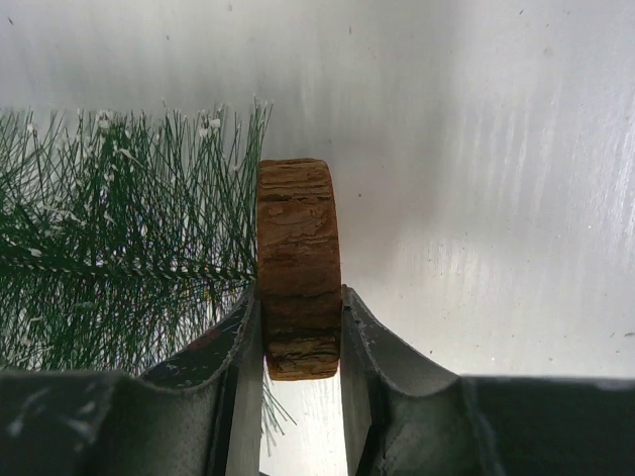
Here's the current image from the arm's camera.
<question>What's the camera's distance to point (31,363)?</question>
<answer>Around 16.3 cm.</answer>
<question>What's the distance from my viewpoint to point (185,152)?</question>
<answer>Roughly 18.0 cm from the viewpoint.</answer>
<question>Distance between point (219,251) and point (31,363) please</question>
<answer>The distance is about 9.1 cm.</answer>
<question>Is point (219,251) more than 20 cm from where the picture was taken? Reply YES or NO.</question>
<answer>NO</answer>
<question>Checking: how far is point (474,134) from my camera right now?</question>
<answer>About 15.3 cm from the camera.</answer>
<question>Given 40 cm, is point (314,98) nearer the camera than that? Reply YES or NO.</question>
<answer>YES</answer>
